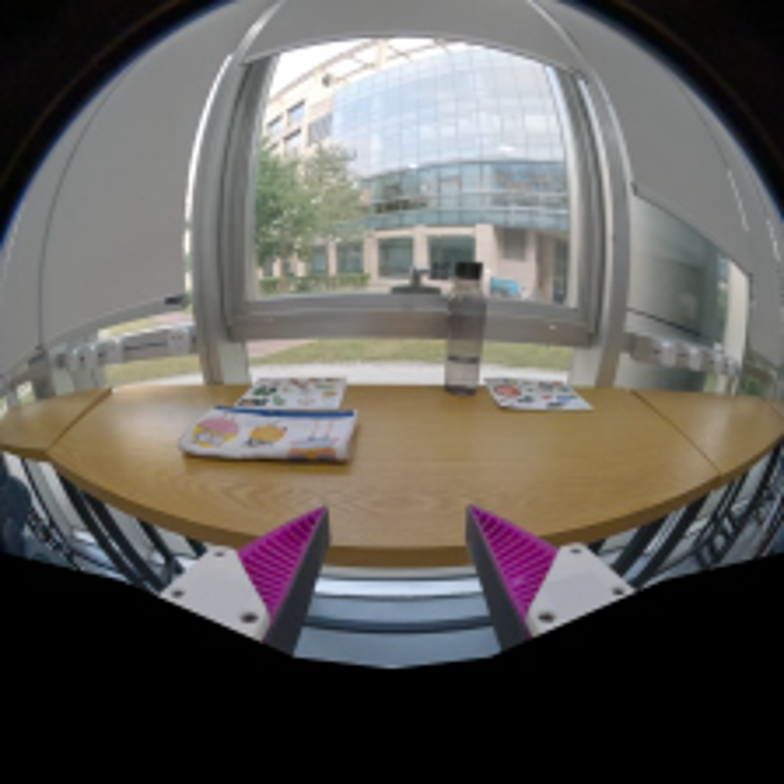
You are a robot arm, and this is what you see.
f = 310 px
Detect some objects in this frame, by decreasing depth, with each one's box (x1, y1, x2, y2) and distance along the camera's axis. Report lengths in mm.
white sticker sheet: [486, 378, 592, 410]; 587 mm
white sticker sheet: [234, 378, 346, 410]; 586 mm
clear water bottle: [444, 262, 486, 396]; 523 mm

